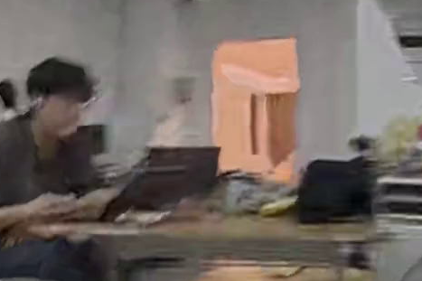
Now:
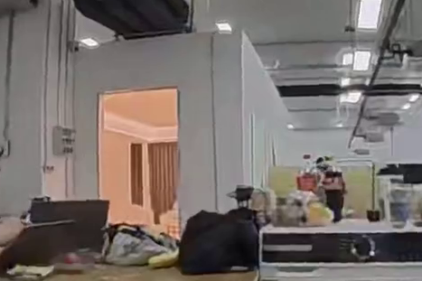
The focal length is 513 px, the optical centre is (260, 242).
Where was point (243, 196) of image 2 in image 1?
[361, 145]
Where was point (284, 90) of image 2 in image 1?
[403, 41]
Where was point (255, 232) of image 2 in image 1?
[372, 182]
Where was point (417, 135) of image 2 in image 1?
out of view
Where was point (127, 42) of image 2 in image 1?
out of view
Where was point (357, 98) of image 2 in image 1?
out of view
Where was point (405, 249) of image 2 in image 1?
out of view
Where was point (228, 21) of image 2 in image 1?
out of view
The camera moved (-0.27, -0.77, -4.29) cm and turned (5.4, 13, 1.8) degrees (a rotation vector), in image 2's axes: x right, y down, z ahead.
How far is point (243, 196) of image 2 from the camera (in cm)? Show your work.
Match in image 1: (361, 145)
Lens distortion: small
Corrected for the turn = (361, 145) rotated by (-5.4, -13, -1.8) degrees = (240, 195)
Parallax in x = 240 - 243 = -3 px, too small to triangulate
Depth ~ 286.1 cm
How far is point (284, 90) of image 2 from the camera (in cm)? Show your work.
Match in image 1: (403, 41)
Lens distortion: too large to triangulate
Depth ~ 817.6 cm
